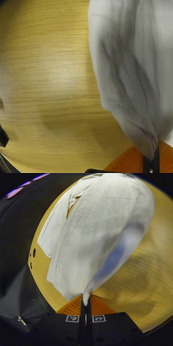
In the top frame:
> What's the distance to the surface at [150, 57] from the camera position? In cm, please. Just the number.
9.7
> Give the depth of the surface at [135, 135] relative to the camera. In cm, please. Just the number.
10.2
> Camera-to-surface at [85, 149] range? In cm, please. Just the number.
12.0
